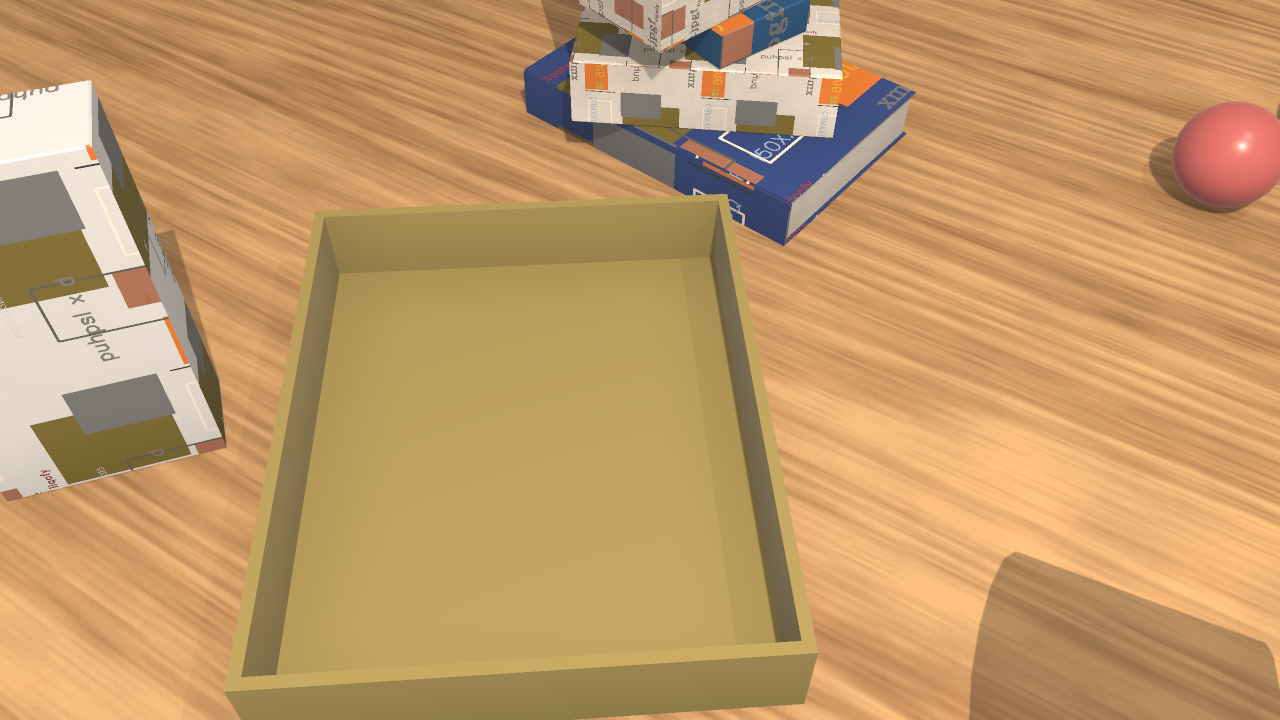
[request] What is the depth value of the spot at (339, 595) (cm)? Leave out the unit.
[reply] 43.7
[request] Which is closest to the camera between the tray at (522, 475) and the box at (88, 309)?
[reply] box
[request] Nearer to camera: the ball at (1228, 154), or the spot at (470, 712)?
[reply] spot at (470, 712)
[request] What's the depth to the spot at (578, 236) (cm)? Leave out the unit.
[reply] 55.5
